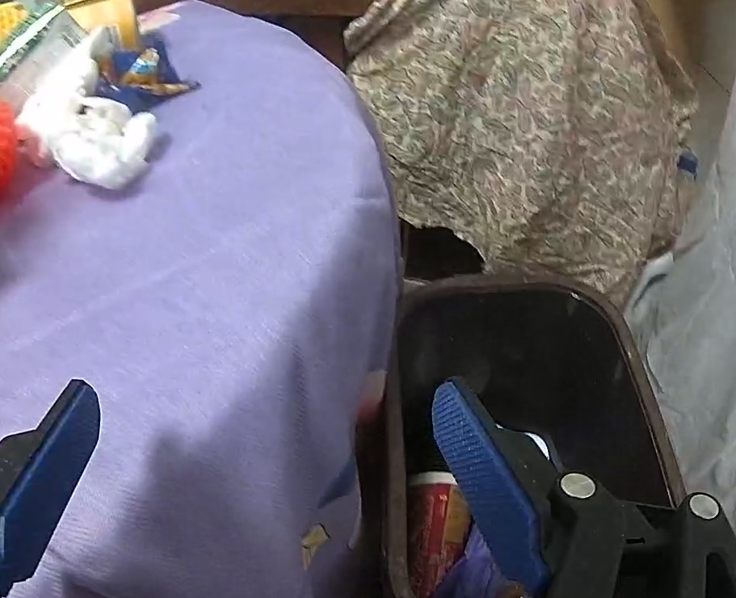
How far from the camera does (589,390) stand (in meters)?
0.423

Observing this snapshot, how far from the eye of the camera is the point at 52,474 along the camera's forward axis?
3.07 inches

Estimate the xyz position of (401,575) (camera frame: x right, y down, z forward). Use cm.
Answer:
(2.7, 15.9, 25.6)

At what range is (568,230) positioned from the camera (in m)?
0.788

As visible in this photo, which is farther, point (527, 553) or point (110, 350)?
point (110, 350)

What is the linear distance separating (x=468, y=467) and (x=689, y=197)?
2.901ft

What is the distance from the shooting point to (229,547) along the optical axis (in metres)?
0.140

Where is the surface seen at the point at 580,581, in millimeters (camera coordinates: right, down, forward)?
(33, 41, 59)

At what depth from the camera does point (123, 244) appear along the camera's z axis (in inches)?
7.73

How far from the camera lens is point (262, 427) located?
0.154 metres

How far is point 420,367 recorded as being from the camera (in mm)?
460

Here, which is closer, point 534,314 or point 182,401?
point 182,401

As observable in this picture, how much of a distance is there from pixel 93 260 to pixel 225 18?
349mm

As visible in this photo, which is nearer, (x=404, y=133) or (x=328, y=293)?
(x=328, y=293)

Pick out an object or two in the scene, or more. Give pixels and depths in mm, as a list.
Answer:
- dark trash bin [532, 376]: 487 mm

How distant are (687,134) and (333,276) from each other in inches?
32.11

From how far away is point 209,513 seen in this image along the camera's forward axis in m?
0.136

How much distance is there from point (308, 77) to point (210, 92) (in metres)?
0.066
